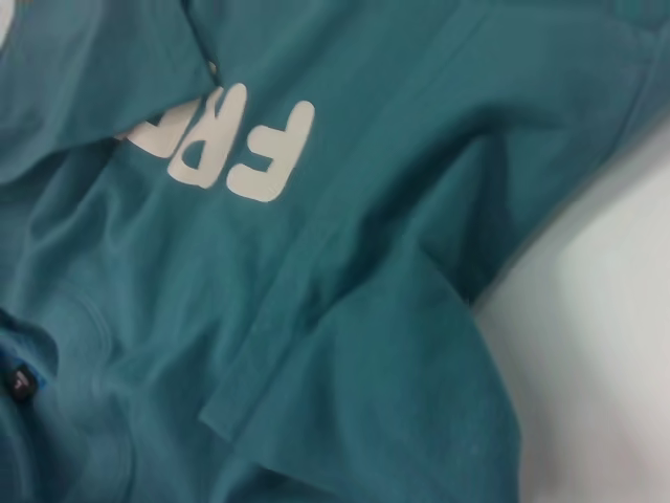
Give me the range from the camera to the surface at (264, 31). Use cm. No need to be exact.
approximately 29 cm
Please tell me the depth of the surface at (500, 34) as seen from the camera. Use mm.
approximately 236 mm
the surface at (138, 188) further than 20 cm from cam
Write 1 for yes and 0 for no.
1
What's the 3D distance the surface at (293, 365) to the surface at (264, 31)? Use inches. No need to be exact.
approximately 6 in
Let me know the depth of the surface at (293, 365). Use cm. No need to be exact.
approximately 23 cm
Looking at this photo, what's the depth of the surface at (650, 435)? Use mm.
approximately 187 mm
